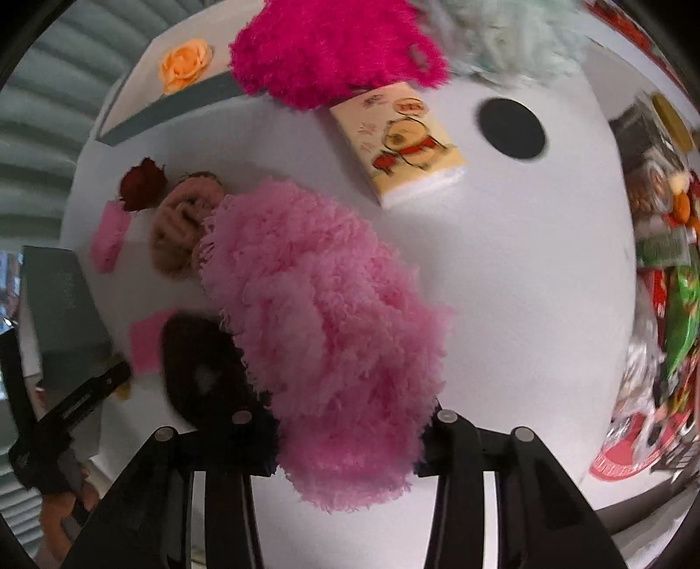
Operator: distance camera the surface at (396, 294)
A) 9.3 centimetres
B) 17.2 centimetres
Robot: A
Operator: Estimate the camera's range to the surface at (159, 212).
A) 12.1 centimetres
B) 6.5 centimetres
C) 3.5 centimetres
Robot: A
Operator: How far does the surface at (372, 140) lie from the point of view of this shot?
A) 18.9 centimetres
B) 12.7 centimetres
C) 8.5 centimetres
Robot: B
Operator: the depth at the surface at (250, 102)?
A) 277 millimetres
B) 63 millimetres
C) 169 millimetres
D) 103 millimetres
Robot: C
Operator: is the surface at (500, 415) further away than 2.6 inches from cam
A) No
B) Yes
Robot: B
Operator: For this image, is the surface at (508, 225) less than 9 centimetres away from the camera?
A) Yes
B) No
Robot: B
